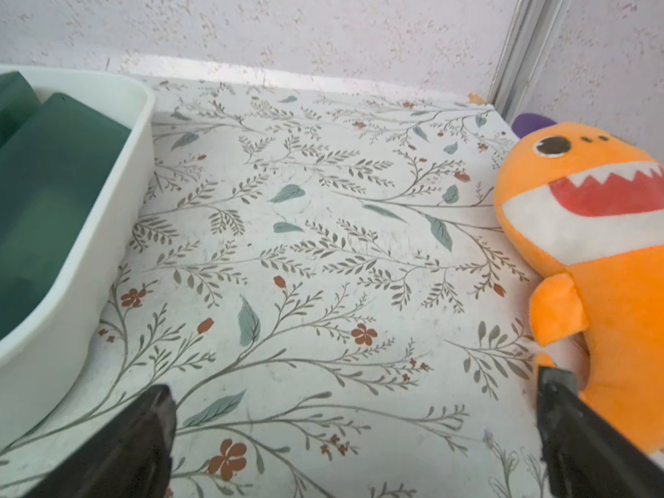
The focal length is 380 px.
Which way to the white bin located at (101,282) from the tool tip, left or right?
left
Looking at this frame, should the TCP go left to align with the orange plush toy located at (623,282)? Write 1 for yes and 0 for no.
0
how far ahead along the gripper direction is the white bin located at (101,282)
0.095m
Distance from the jaw tips to the orange plush toy located at (623,282) along the approach axis?
0.109m
